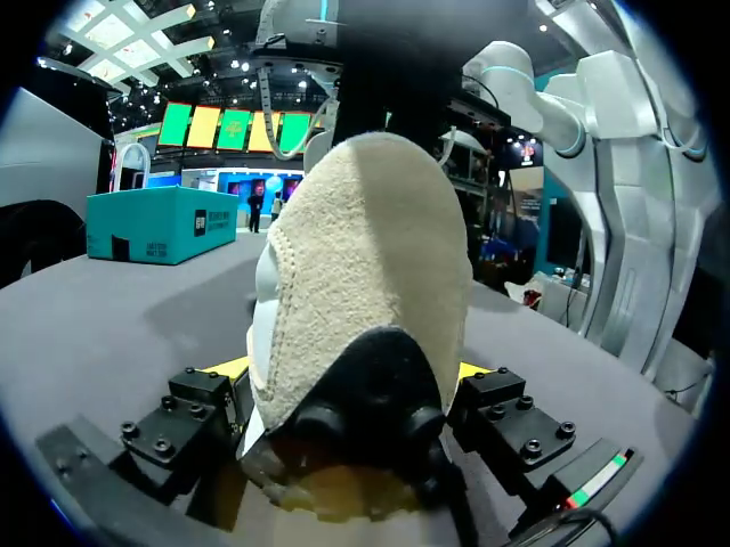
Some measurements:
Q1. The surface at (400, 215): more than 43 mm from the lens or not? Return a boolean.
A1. True

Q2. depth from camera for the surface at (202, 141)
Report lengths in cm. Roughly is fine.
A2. 410

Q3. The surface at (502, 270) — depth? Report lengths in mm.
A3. 2617

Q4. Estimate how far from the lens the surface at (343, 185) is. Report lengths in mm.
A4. 67

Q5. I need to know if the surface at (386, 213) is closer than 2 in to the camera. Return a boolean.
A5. False

